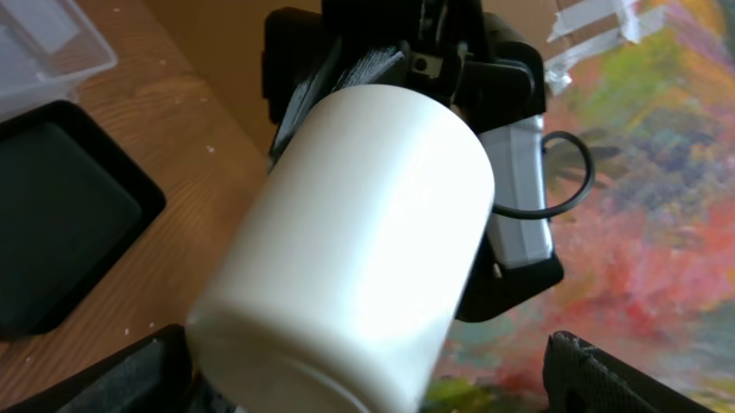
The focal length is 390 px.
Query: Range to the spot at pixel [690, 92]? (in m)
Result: 1.008 metres
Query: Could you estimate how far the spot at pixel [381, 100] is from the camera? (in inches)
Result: 4.4 inches
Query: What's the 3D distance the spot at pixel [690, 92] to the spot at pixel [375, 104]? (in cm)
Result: 126.7 centimetres
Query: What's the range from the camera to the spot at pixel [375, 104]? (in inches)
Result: 4.4 inches
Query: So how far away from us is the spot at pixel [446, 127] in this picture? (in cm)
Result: 11.2 centimetres
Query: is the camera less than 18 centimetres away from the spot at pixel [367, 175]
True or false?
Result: true
